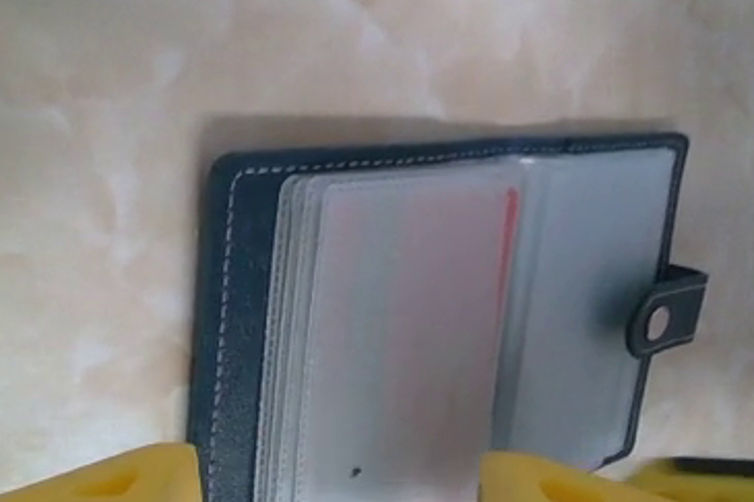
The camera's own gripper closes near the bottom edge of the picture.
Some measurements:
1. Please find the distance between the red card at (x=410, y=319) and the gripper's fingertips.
84 millimetres
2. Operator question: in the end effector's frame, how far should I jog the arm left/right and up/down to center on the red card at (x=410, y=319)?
right: 15 millimetres and down: 30 millimetres
